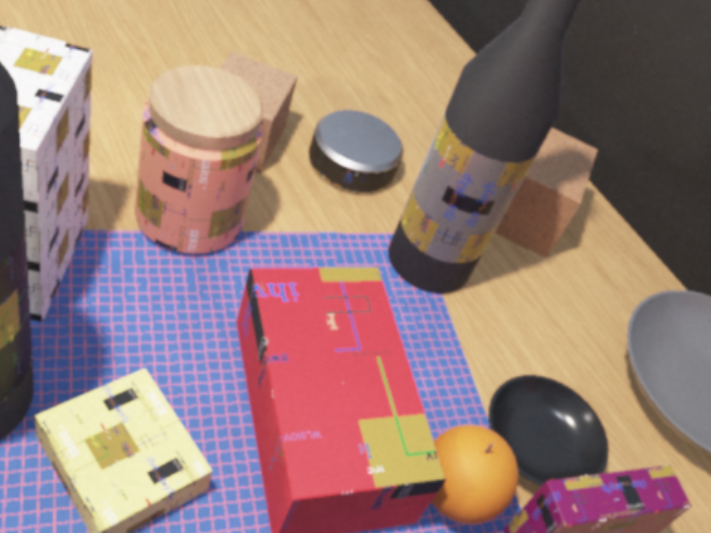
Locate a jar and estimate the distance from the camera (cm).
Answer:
[197,159], 54.7 cm

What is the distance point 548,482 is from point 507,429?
0.343 ft

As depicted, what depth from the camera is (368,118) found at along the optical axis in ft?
2.445

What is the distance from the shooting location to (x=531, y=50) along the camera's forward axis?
510mm

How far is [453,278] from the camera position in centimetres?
65.1

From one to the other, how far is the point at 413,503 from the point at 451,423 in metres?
0.100

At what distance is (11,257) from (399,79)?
556mm

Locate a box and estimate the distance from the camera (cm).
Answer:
(596,515), 47.3 cm

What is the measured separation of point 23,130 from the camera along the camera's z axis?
1.462 ft

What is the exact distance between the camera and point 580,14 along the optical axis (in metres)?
0.948

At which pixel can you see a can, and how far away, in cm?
(356,151), 70.8 cm

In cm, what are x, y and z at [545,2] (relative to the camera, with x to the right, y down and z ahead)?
(12.1, -16.8, 49.1)

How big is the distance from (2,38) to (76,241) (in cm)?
16.1

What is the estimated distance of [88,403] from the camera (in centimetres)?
49.2

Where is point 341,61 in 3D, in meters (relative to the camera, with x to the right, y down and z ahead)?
(-0.015, -0.223, 0.860)

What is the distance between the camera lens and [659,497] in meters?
0.493

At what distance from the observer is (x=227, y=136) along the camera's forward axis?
542 millimetres
